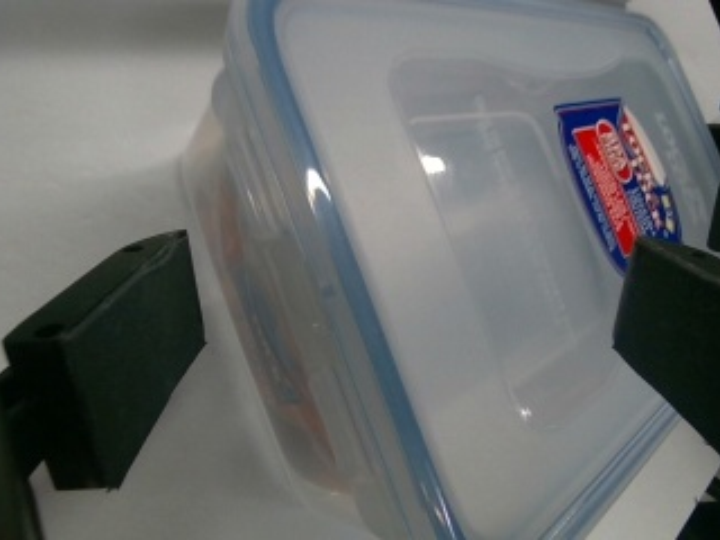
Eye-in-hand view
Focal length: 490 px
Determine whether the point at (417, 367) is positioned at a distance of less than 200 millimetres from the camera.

yes

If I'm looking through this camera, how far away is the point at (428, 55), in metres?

0.101 metres

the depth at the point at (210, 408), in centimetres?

12.5 centimetres

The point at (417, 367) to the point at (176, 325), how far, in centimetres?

4.8 centimetres

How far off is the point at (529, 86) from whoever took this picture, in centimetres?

11.9 centimetres

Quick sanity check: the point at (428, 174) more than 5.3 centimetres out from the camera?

yes

